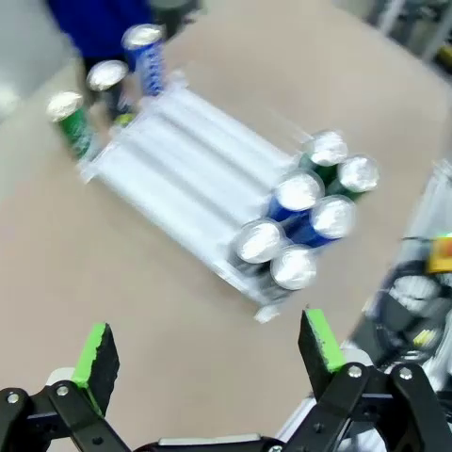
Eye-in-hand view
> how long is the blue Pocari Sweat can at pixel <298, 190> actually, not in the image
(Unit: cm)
About 7 cm, I think.
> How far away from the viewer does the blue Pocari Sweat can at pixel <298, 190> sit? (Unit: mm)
That's 383 mm.
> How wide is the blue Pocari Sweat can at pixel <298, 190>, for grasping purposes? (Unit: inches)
roughly 2 in
